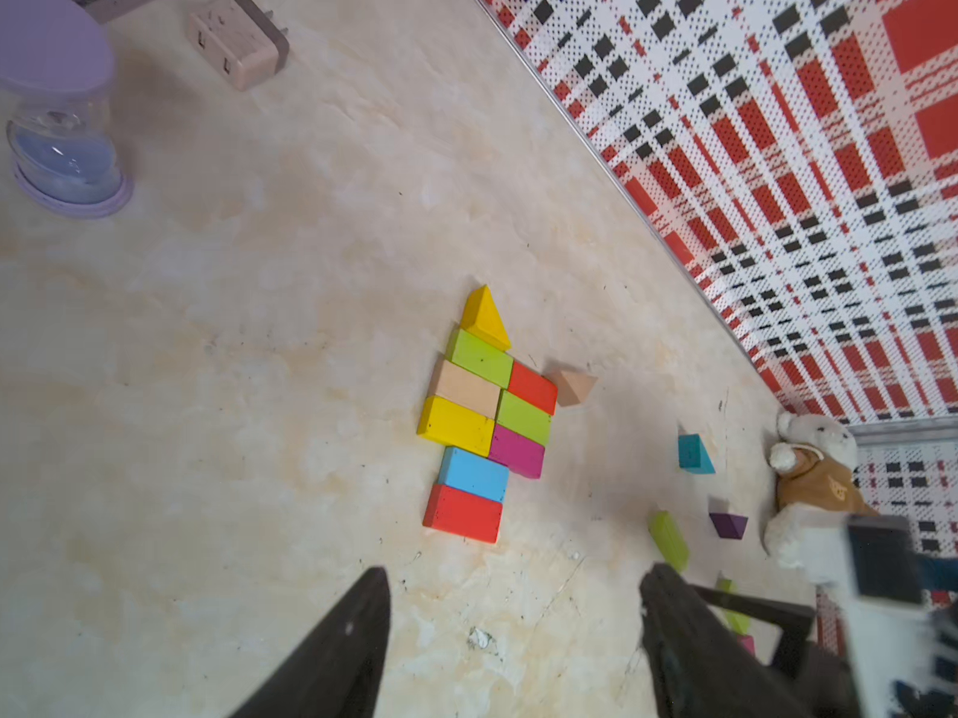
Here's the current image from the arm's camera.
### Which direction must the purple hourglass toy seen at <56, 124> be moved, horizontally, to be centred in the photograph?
right

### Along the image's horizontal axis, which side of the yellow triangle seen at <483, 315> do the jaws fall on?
right

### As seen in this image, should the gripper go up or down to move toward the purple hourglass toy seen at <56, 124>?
up

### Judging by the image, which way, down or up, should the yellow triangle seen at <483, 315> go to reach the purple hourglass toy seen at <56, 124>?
up

